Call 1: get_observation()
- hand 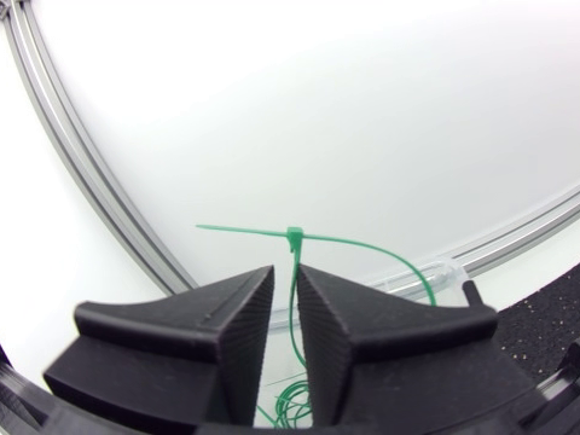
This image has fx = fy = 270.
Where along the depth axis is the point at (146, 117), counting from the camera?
around 0.289 m
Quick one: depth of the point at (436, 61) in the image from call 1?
around 0.232 m
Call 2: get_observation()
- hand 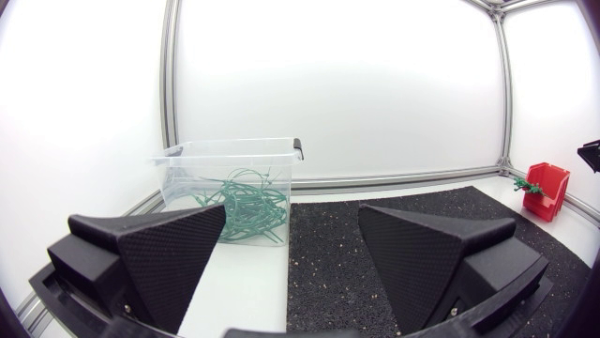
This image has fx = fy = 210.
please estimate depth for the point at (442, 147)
around 0.619 m
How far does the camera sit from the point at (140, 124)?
around 0.459 m
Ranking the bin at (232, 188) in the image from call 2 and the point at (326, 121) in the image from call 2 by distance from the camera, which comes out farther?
the point at (326, 121) in the image from call 2
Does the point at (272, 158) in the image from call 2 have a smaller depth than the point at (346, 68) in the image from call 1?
no
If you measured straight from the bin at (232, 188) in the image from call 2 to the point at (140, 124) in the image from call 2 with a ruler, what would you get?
around 0.360 m
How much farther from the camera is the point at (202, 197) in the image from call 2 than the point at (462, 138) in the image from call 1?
0.058 m
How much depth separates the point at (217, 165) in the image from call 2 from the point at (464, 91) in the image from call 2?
around 0.260 m
